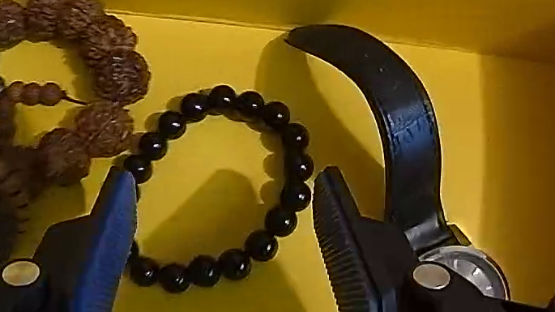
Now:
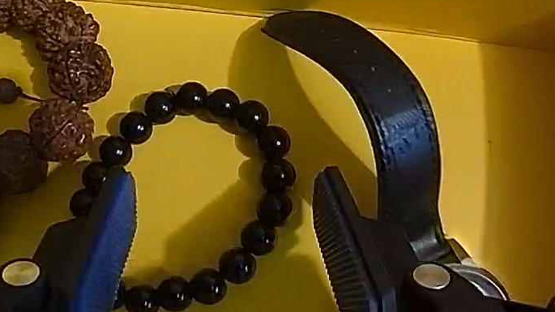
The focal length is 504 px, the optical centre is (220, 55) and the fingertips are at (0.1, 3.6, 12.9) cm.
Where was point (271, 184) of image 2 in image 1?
[292, 174]
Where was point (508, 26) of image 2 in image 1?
[504, 37]
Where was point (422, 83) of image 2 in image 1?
[426, 85]
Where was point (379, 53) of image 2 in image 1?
[388, 59]
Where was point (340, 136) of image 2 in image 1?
[353, 133]
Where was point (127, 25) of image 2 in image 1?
[165, 36]
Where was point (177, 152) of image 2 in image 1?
[208, 147]
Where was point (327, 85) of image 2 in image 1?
[342, 88]
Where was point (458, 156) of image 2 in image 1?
[458, 151]
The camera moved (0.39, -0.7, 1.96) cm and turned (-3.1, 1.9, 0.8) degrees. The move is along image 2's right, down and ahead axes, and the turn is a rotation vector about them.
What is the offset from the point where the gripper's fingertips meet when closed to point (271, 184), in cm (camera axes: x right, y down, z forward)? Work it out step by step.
Match in image 1: (292, 174)
Lens distortion: small
Corrected for the turn = (292, 174) rotated by (3.1, -1.9, -0.8) degrees = (276, 144)
Shift in y = 144 - 184 = -40 px
Pixels from centre = 144 - 55 = 89 px
Depth = (focal length * move down - pixels from centre * move ahead) / shift = (504 * (-0.7) - 89 * 1.96) / (-40) = (-352.8 - 174.44) / (-40) = -527.24 / (-40) = 13.2 cm
Right of the camera = (x - centre x) * depth / focal length = (271 - 220) * 13.2 / 504 = 1.3 cm
Down from the camera = (y - centre y) * depth / focal length = (184 - 55) * 13.2 / 504 = 3.4 cm
Offset = (right, down, depth) - fingertips = (1.3, 3.4, 13.2) - (0.1, 3.6, 12.9) = (1.2, -0.2, 0.3) cm
Between the fingers? yes
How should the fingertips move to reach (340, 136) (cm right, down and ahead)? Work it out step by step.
Match in image 1: (353, 133)
Lens distortion: small
Corrected for the turn = (353, 133) rotated by (3.1, -1.9, -0.8) degrees = (335, 103)
Shift in y = 103 - 136 = -33 px
Pixels from centre = 103 - 55 = 48 px
Depth = (focal length * move down - pixels from centre * move ahead) / shift = (504 * (-0.7) - 48 * 1.96) / (-33) = (-352.8 - 94.08) / (-33) = -446.88 / (-33) = 13.5 cm
Right of the camera = (x - centre x) * depth / focal length = (340 - 220) * 13.5 / 504 = 3.2 cm
Down from the camera = (y - centre y) * depth / focal length = (136 - 55) * 13.5 / 504 = 2.2 cm
Offset = (right, down, depth) - fingertips = (3.2, 2.2, 13.5) - (0.1, 3.6, 12.9) = (3.1, -1.4, 0.6) cm
Between the fingers? maybe
